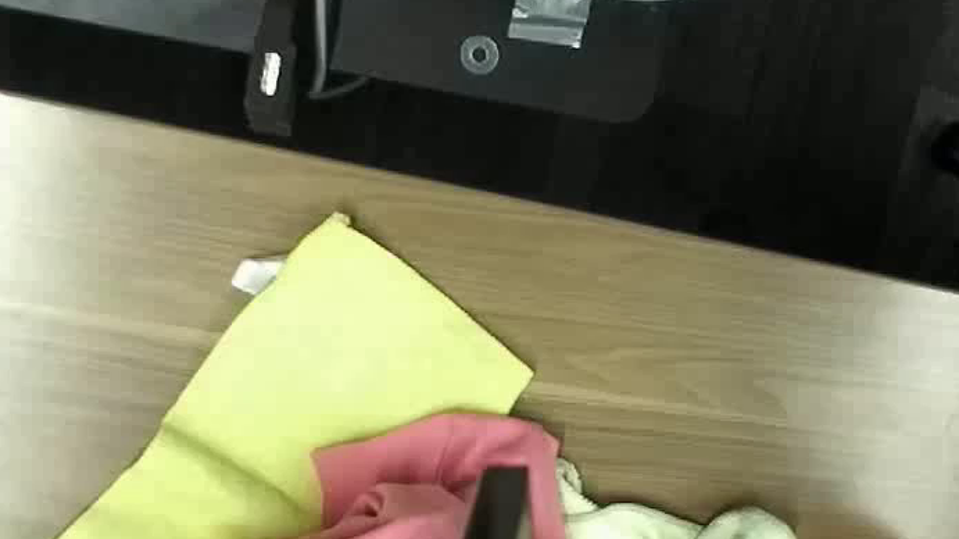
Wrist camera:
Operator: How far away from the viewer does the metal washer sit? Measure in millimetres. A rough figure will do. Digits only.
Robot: 527
